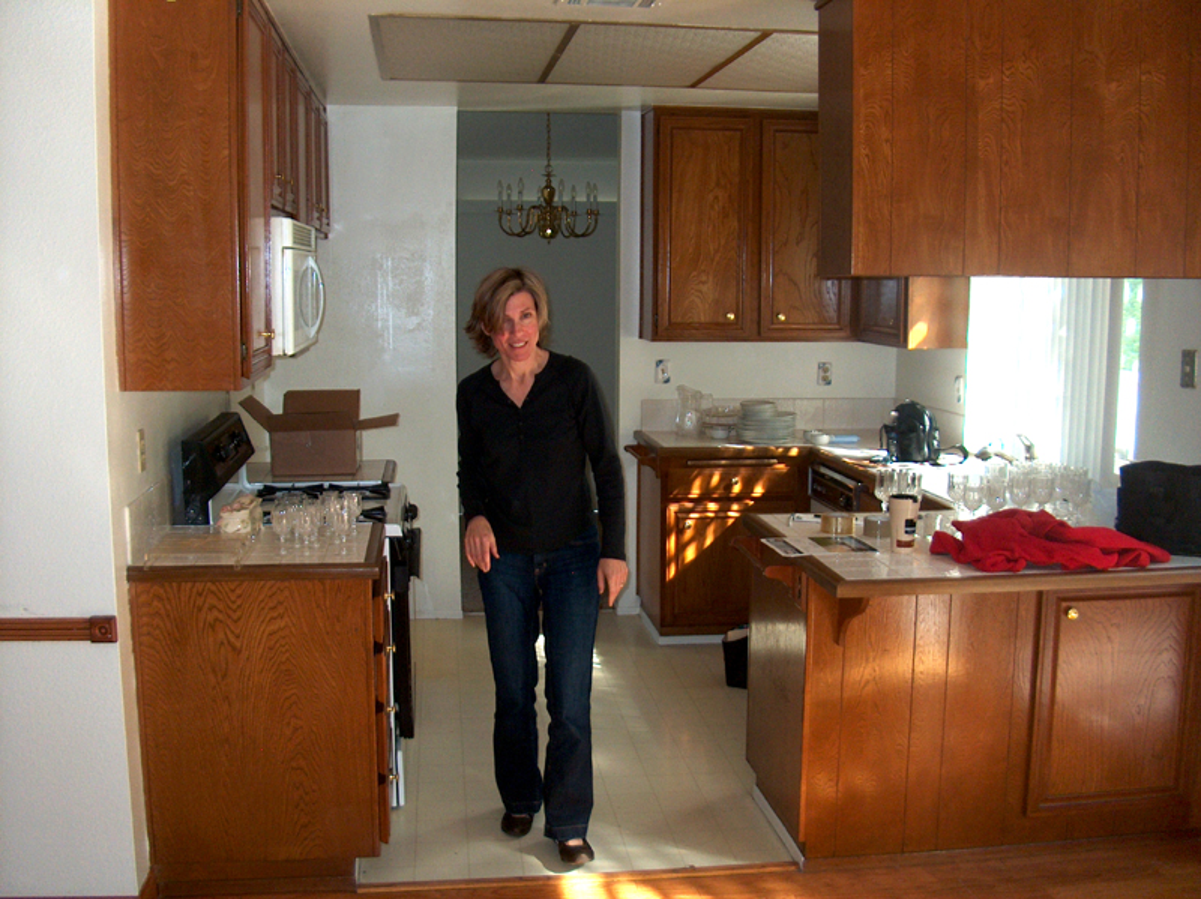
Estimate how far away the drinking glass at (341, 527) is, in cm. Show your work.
Endpoints: (341, 503), (340, 553)
Actual size ≈ 13.1 cm
Size in pixels = √((341 - 340)² + (553 - 503)²) = 50 px
Focal length ≈ 1140 px
Depth = focal length · actual size / size in pixels = 1140 · 13.1 / 50 = 298.7 cm
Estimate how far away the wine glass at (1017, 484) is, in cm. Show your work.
Endpoints: (1020, 464), (1019, 508)
Actual size ≈ 12.5 cm
Size in pixels = √((1020 - 1019)² + (508 - 464)²) = 44 px
Depth = focal length · actual size / size in pixels = 1140 · 12.5 / 44 = 323.9 cm
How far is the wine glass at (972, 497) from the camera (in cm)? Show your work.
Endpoints: (975, 473), (972, 515)
Actual size ≈ 12.1 cm
Size in pixels = √((975 - 972)² + (515 - 473)²) = 42 px
Depth = focal length · actual size / size in pixels = 1140 · 12.1 / 42 = 328.4 cm
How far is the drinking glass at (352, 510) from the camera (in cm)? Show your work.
Endpoints: (352, 491), (350, 534)
Actual size ≈ 11.6 cm
Size in pixels = √((352 - 350)² + (534 - 491)²) = 43 px
Depth = focal length · actual size / size in pixels = 1140 · 11.6 / 43 = 307.5 cm
